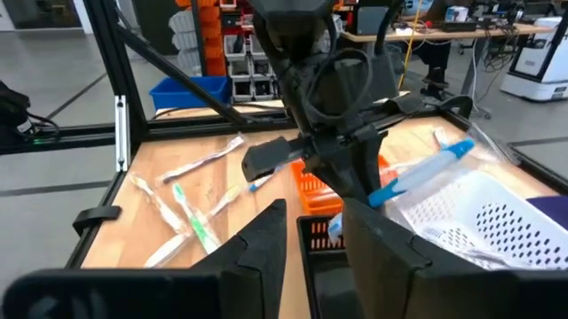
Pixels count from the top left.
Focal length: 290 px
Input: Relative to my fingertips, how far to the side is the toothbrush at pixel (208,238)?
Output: Left: 0.112m.
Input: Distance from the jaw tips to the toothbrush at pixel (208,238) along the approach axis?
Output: Around 0.218m.
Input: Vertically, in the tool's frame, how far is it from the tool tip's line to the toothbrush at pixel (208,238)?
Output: Down: 0.172m.
